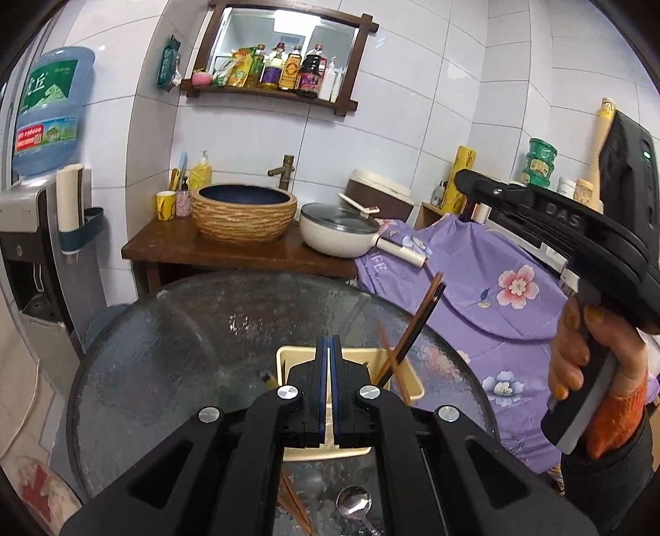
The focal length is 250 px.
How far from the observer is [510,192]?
124mm

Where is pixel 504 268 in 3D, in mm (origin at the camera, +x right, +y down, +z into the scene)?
(635, -32, 759)

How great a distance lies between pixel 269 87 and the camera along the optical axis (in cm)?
77.4

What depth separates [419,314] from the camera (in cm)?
27.2

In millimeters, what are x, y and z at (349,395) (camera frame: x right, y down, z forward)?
(7, 40, 79)

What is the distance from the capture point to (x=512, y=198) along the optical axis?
124mm

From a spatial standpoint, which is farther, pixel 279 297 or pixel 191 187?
pixel 191 187

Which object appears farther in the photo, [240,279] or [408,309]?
[408,309]

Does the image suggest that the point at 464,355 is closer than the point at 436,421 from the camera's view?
No

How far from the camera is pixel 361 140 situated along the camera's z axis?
1051 millimetres

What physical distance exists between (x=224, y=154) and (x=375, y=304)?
2.907 feet

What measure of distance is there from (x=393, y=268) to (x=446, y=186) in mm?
648

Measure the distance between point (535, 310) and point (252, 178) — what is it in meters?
1.215

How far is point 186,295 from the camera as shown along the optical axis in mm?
508

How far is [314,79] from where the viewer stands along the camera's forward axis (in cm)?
76.3

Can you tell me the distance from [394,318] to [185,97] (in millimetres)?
1194

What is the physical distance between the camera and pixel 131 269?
2.284ft

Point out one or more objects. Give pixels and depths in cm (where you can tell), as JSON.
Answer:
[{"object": "cream utensil holder", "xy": [414, 386], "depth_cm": 23.7}, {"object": "round glass counter", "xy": [173, 330]}, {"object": "spoon", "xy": [353, 505]}]
